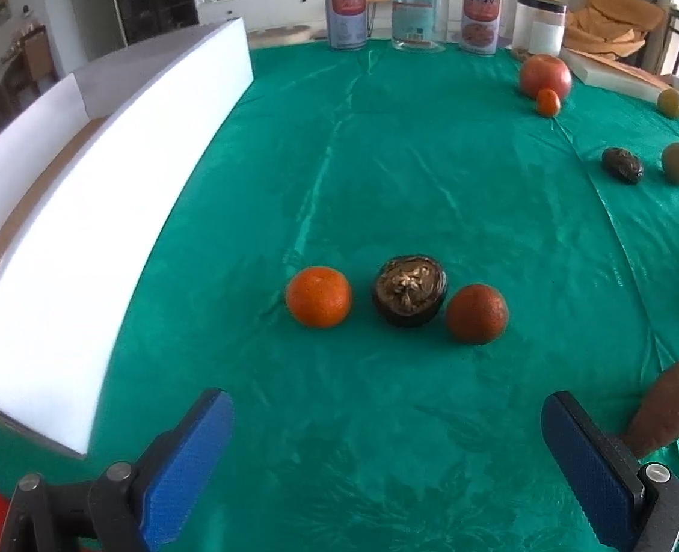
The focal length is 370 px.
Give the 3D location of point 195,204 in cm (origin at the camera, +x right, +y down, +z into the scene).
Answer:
(-12.2, -6.0, 29.1)

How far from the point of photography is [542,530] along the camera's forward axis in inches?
4.75

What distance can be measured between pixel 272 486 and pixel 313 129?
310 millimetres

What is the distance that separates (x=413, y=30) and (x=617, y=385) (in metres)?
0.538

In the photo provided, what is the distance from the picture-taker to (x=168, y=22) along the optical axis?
237.9 cm

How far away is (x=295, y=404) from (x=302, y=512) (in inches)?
2.16

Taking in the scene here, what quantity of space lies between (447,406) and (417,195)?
161 millimetres

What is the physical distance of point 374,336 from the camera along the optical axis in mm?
198

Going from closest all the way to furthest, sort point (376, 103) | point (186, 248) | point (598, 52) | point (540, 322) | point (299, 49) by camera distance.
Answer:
1. point (540, 322)
2. point (186, 248)
3. point (376, 103)
4. point (299, 49)
5. point (598, 52)

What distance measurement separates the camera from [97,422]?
0.177 metres

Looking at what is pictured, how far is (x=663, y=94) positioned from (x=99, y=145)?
706 millimetres

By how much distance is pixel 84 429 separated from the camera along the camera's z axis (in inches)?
6.59

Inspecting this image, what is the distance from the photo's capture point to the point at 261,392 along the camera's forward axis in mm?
183

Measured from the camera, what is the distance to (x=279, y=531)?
0.453ft

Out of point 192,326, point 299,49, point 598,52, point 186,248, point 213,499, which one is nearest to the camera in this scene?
point 213,499

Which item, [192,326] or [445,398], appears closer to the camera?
[445,398]

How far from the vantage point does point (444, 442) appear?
0.157 meters

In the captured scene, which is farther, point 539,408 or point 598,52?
point 598,52

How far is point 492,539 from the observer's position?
0.405ft

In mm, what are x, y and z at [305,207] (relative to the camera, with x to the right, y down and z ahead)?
(-25, -51, 271)

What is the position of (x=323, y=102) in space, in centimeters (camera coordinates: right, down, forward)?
(-2.2, -19.5, 38.8)

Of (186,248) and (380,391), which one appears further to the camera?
(186,248)

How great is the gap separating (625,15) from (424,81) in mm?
2250
